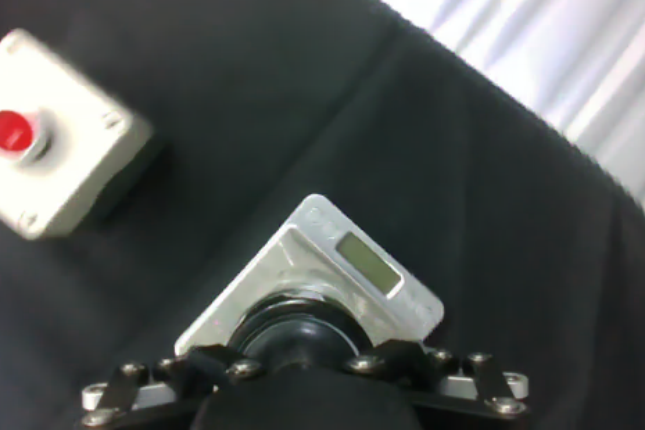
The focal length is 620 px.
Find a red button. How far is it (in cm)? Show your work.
Location: (9, 126)
Opposite edges: (10, 111), (10, 150)
Size in the image = 150 - 111 = 39 px
Physical size ≈ 1.8 cm
Distance from the camera = focal length * physical size / size in the image = 620 * 1.8 / 39 = 28.6 cm
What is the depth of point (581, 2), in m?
0.39
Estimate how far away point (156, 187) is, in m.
0.38
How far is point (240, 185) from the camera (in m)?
0.38
